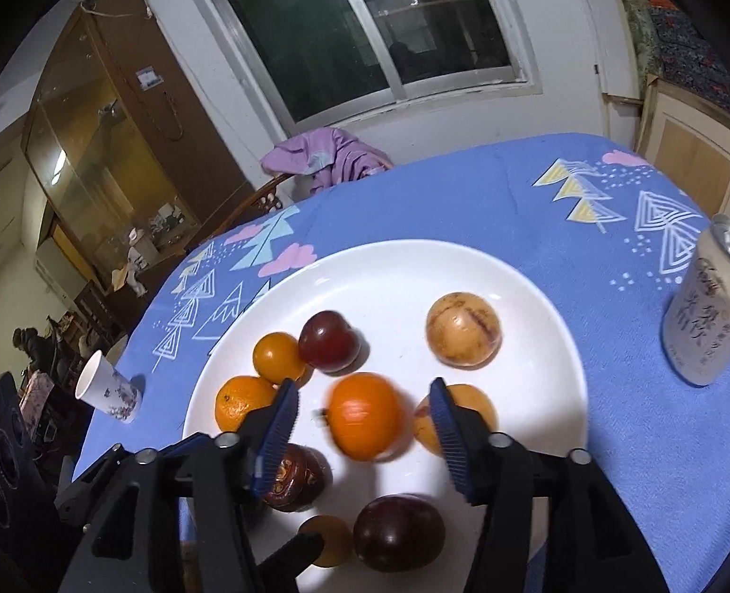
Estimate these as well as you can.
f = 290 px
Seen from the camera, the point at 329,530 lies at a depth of 101 mm.
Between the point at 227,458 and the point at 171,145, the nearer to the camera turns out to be the point at 227,458.
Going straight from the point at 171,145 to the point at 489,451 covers 1271 mm.
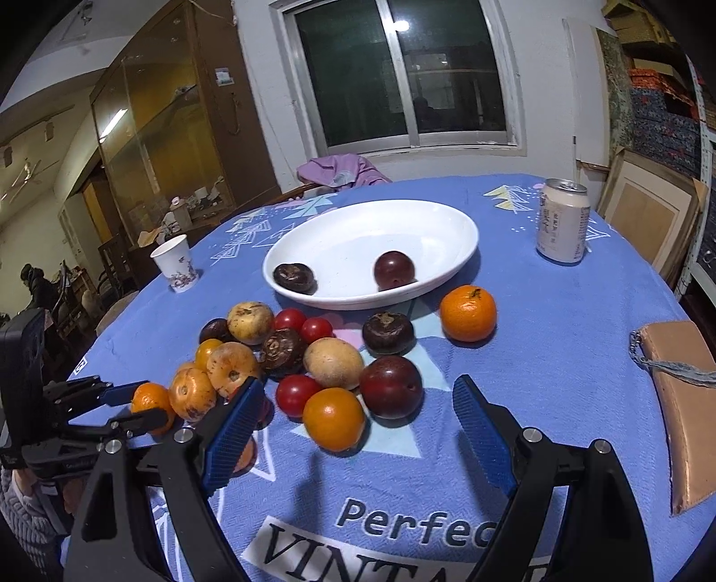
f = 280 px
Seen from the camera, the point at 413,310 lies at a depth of 250 mm.
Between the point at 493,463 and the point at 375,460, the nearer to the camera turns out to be the point at 493,463.
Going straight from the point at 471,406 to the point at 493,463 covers 27 mm.
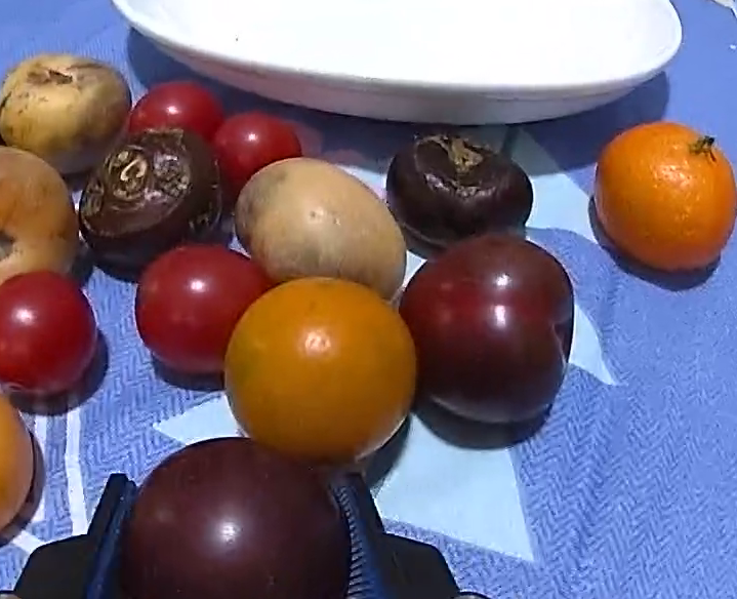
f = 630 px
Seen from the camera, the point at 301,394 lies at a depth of 110 mm.
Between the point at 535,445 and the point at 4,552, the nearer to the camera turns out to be the point at 4,552.
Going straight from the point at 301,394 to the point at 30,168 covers 94 mm.
